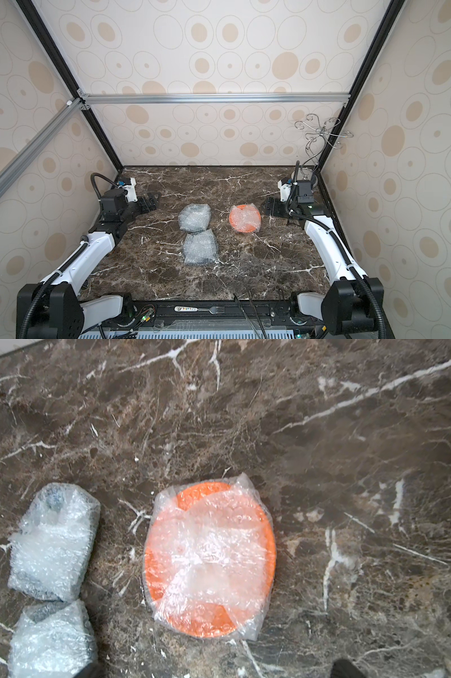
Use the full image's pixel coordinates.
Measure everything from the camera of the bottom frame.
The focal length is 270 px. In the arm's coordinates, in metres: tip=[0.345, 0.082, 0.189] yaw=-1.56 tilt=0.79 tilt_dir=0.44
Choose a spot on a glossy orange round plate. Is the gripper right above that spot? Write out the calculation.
Glossy orange round plate: at (162, 571)
Where the gripper would land: (291, 625)
Gap right in the image: about -0.123 m
Gap up in the image: about 0.047 m
Image right, in the arm's axes = (cos(yaw), sin(yaw)) = (cos(-1.56), sin(-1.56)) = (0.011, -1.000)
Image up, in the arm's axes = (-sin(yaw), cos(yaw)) = (1.000, 0.011)
Move = gap right * image right + gap up * image up = -0.123 * (0.011, -1.000) + 0.047 * (1.000, 0.011) = (0.046, 0.124) m
Goal = tip + move = (0.345, 0.082) + (0.046, 0.124) = (0.391, 0.206) m
Length of the move = sqrt(0.046^2 + 0.124^2) = 0.132 m
Lined up (within 0.02 m)? 0.132 >= 0.02, so no
